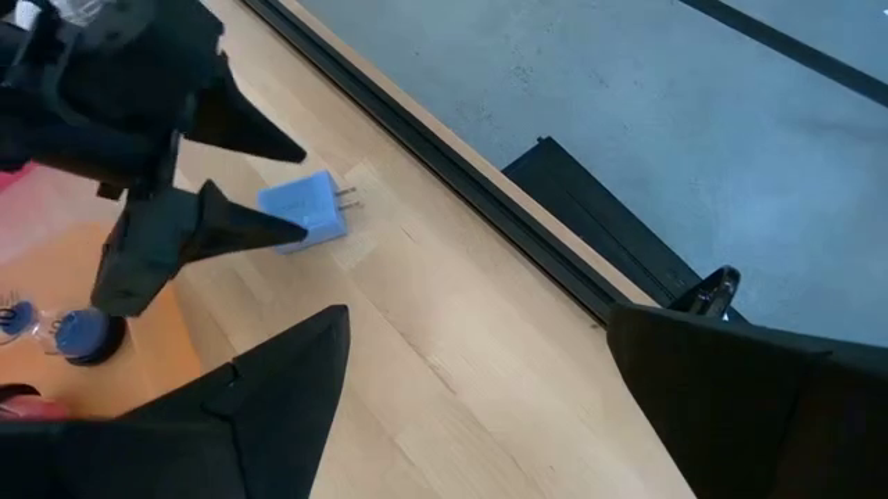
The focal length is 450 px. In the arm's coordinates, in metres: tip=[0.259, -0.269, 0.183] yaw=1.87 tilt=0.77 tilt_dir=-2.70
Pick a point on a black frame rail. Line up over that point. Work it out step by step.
Black frame rail: pixel (458, 187)
Where the gripper would land: (496, 396)
Gap right in the image ≈ -0.021 m
Gap up in the image ≈ 0.146 m
Image right, in the arm's axes = (cos(yaw), sin(yaw)) = (cos(1.87), sin(1.87)) = (-0.295, 0.956)
Image up, in the arm's axes = (-sin(yaw), cos(yaw)) = (-0.956, -0.295)
Move = gap right * image right + gap up * image up = -0.021 * (-0.295, 0.956) + 0.146 * (-0.956, -0.295) = (-0.133, -0.063) m
New position = tip + move = (0.259, -0.269) + (-0.133, -0.063) = (0.126, -0.332) m
Distance to move = sqrt((-0.133)^2 + (-0.063)^2) = 0.147 m
Lined up before moving (within 0.02 m)? 0.147 >= 0.02, so no
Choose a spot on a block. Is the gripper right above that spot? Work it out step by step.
Block: pixel (308, 214)
Where the gripper would land: (496, 396)
Gap right in the image ≈ -0.127 m
Gap up in the image ≈ 0.123 m
Image right, in the arm's axes = (cos(yaw), sin(yaw)) = (cos(1.87), sin(1.87)) = (-0.295, 0.956)
Image up, in the arm's axes = (-sin(yaw), cos(yaw)) = (-0.956, -0.295)
Move = gap right * image right + gap up * image up = -0.127 * (-0.295, 0.956) + 0.123 * (-0.956, -0.295) = (-0.080, -0.158) m
New position = tip + move = (0.259, -0.269) + (-0.080, -0.158) = (0.179, -0.427) m
Distance to move = sqrt((-0.080)^2 + (-0.158)^2) = 0.177 m
Lined up (within 0.02 m)? 0.177 >= 0.02, so no
